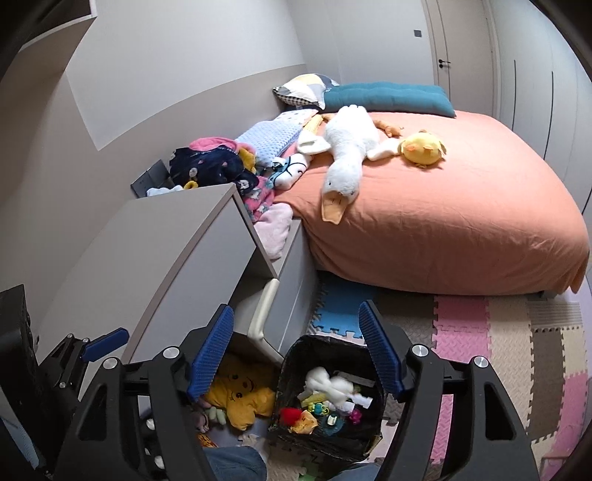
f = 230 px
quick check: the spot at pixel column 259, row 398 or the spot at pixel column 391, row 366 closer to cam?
The spot at pixel column 391, row 366
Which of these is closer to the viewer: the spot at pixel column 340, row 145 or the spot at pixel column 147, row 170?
The spot at pixel column 147, row 170
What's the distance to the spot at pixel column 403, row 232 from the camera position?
Approx. 72.5 cm
